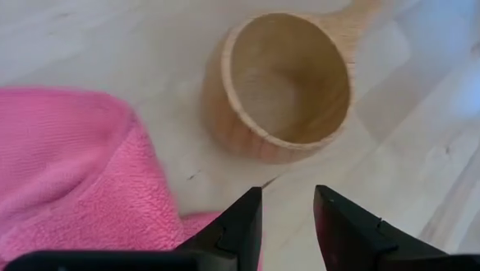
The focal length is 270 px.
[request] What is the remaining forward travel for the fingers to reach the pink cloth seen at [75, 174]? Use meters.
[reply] 0.032 meters
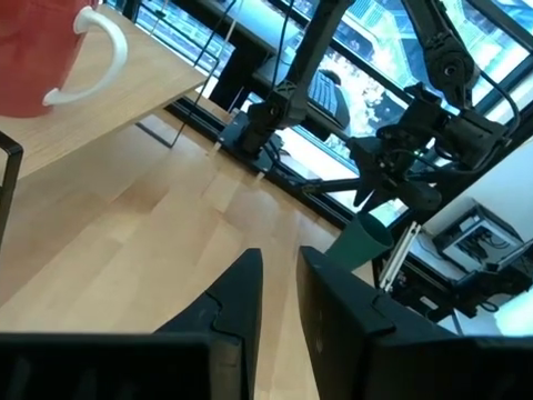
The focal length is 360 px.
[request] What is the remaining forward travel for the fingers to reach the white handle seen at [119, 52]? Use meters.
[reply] 0.175 meters
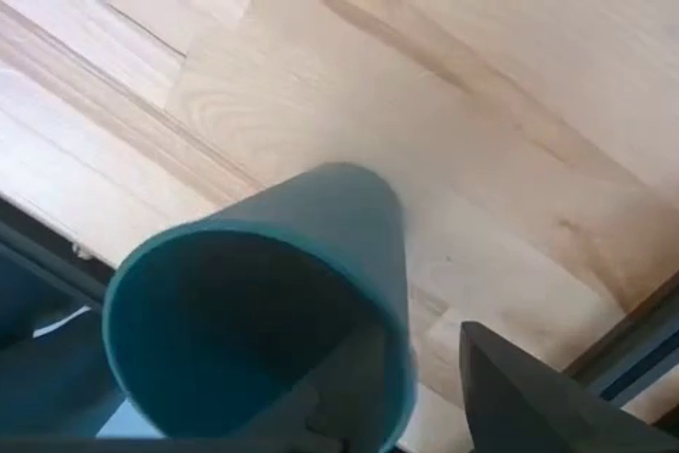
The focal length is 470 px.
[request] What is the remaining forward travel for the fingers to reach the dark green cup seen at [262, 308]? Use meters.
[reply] 0.046 meters
